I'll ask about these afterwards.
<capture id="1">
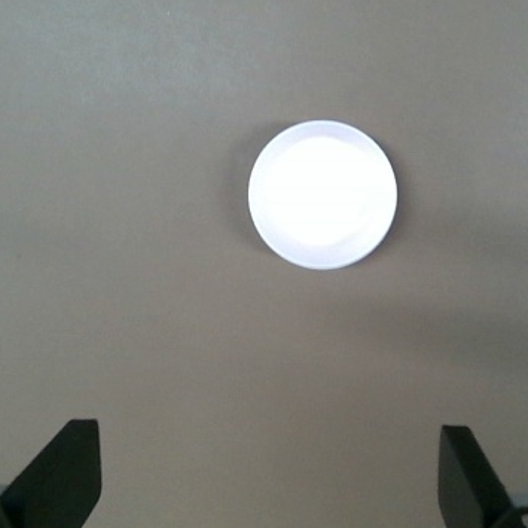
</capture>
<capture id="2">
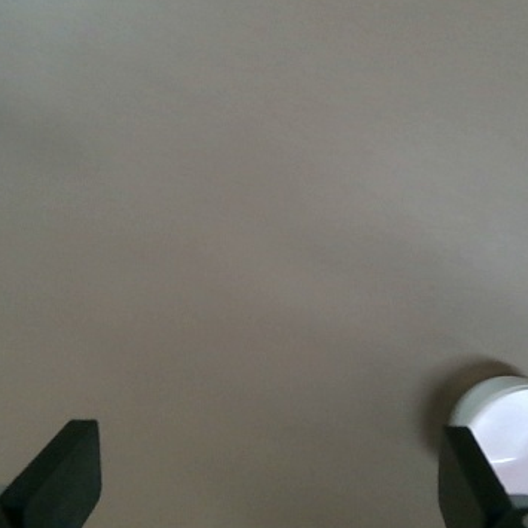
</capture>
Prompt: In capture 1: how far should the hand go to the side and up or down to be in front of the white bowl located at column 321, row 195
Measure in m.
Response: right: 0.023 meters and up: 0.071 meters

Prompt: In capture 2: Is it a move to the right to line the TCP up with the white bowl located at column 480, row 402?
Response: yes

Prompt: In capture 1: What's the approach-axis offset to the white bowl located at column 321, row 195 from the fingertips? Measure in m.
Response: 0.348 meters

